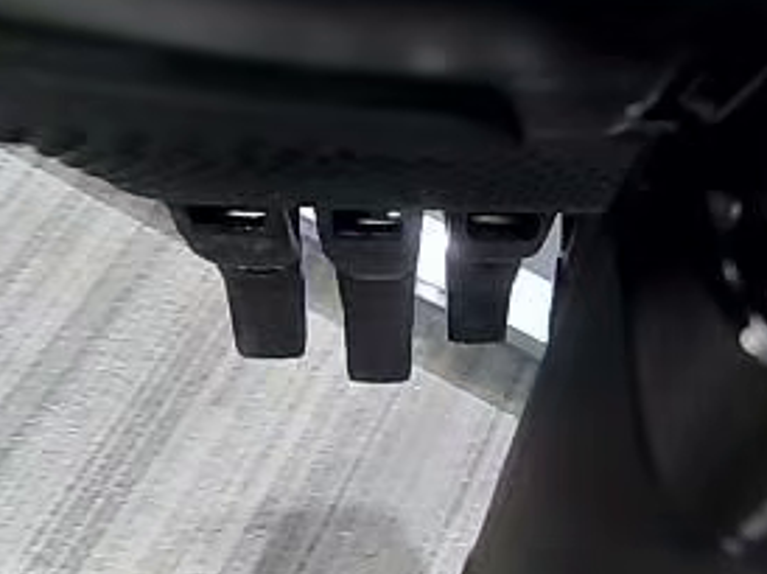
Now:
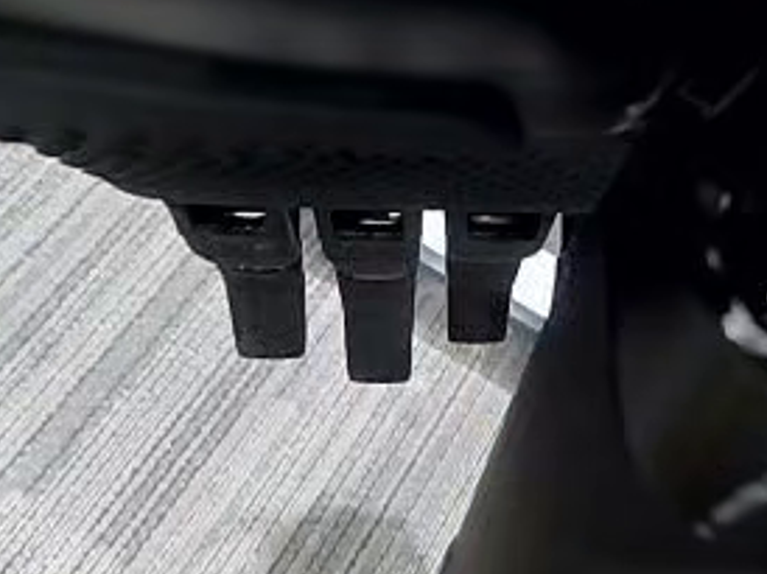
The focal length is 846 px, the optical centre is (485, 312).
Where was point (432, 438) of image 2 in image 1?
[377, 434]
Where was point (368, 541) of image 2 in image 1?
[316, 543]
